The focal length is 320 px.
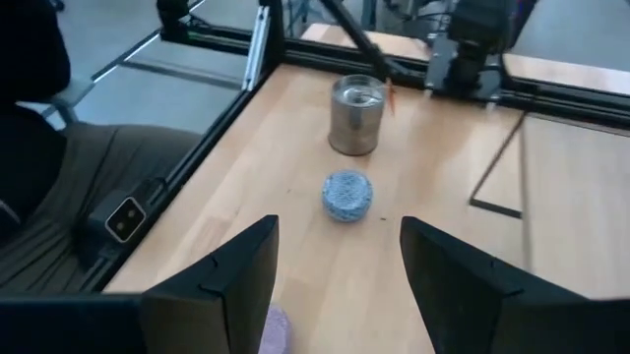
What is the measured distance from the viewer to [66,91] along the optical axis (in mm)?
659

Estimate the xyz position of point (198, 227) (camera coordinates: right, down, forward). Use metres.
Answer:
(-0.145, 0.067, 0.402)

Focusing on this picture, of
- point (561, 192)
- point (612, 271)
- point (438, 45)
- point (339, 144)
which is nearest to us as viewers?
point (612, 271)

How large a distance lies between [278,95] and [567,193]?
0.45 m

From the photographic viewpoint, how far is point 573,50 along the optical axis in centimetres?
230.0

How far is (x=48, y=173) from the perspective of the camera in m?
0.62

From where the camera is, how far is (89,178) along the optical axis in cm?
63.7

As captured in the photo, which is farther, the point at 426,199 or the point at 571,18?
the point at 571,18

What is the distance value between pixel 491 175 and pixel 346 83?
24.4 cm

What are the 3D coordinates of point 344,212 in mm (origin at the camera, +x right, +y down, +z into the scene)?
(36, 46, 380)

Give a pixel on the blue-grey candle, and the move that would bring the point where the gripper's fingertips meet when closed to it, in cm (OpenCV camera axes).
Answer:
(346,195), offset (2.9, 0.6, 27.4)

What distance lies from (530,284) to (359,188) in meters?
0.33

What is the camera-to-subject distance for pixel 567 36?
2437 millimetres

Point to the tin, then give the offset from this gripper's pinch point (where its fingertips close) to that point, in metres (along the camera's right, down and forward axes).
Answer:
(356, 116), offset (0.047, -0.096, 0.318)

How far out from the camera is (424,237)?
0.289 ft

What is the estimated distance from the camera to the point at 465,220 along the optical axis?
0.41 meters

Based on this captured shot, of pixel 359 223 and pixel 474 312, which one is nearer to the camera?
pixel 474 312

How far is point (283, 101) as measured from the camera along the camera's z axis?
0.57m

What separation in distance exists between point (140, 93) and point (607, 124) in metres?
2.15
